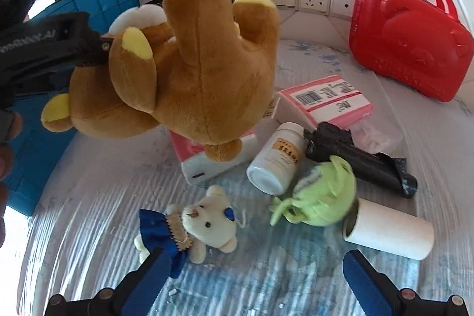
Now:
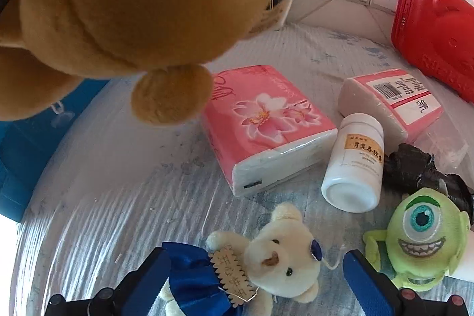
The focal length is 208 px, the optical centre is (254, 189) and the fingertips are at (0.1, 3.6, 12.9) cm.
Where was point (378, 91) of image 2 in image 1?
[297, 100]
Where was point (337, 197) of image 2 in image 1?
[259, 182]
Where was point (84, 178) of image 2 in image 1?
[87, 177]
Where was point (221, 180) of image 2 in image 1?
[181, 174]
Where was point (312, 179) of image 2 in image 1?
[244, 171]
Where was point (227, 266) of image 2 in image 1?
[175, 223]
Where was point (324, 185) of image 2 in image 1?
[247, 173]
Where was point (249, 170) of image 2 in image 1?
[193, 165]
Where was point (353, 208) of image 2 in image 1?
[271, 191]
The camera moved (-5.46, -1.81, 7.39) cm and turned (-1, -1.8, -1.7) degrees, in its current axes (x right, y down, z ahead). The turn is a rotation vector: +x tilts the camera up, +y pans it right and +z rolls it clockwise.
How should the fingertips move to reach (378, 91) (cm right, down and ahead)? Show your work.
Same point in image 1: (297, 100)
Lens distortion: too large to triangulate
Estimated depth ≈ 15.7 cm
Right of the camera ≈ 11.9 cm
Down from the camera ≈ -9.5 cm
Offset = (right, down, depth) - fingertips = (11.9, -9.5, 15.7) - (0.1, 3.6, 12.9) = (11.8, -13.1, 2.8) cm
Would closing now pinch that exact spot? no
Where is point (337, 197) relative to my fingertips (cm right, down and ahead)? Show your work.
Same point in image 1: (259, 182)
Lens distortion: too large to triangulate
Estimated depth ≈ 14.7 cm
Right of the camera ≈ 6.2 cm
Down from the camera ≈ 0.6 cm
Offset = (right, down, depth) - fingertips = (6.2, 0.6, 14.7) - (0.1, 3.6, 12.9) = (6.1, -3.0, 1.8) cm
Would closing now pinch that exact spot? no
